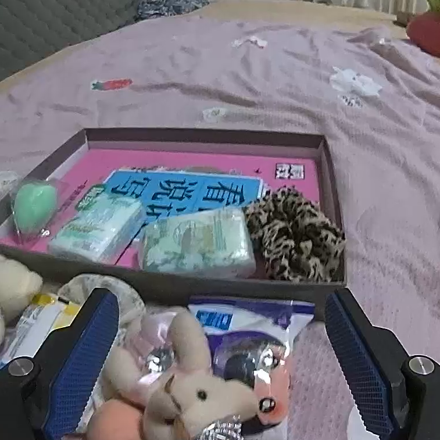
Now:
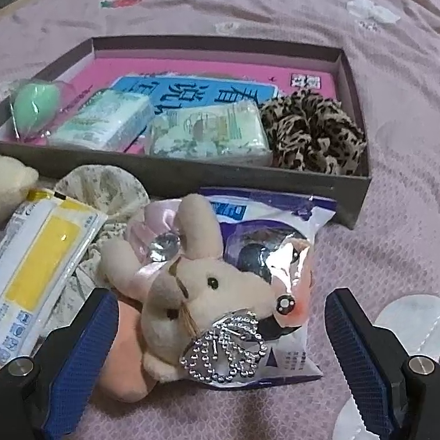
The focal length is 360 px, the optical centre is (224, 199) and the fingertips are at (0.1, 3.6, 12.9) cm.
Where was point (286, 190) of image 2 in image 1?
[269, 298]
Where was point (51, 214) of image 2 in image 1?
[57, 319]
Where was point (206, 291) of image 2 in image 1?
[197, 403]
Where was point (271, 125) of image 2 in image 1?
[257, 231]
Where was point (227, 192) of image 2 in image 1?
[215, 301]
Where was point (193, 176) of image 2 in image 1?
[184, 285]
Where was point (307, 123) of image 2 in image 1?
[290, 228]
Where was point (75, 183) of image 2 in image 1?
[77, 290]
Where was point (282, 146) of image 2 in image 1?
[267, 253]
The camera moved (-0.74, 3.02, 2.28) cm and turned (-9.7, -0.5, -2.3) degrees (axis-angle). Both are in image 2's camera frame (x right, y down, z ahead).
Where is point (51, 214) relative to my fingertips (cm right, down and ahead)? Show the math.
Match in image 1: (57, 319)
Lens distortion: too large to triangulate
Estimated depth ≈ 20.0 cm
Right of the camera ≈ -10.5 cm
Down from the camera ≈ 0.9 cm
Offset = (right, down, depth) - fingertips = (-10.5, 0.9, 20.0) - (0.1, 3.6, 12.9) = (-10.6, -2.7, 7.1) cm
Between the fingers? no
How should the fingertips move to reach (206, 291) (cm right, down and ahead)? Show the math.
Match in image 1: (197, 403)
Lens distortion: too large to triangulate
Estimated depth ≈ 12.8 cm
Right of the camera = (x - centre x) × depth / focal length = (206 - 224) × 12.8 / 360 = -0.6 cm
Down from the camera = (y - centre y) × depth / focal length = (291 - 199) × 12.8 / 360 = 3.3 cm
Offset = (right, down, depth) - fingertips = (-0.6, 3.3, 12.8) - (0.1, 3.6, 12.9) = (-0.7, -0.3, -0.1) cm
Between the fingers? yes
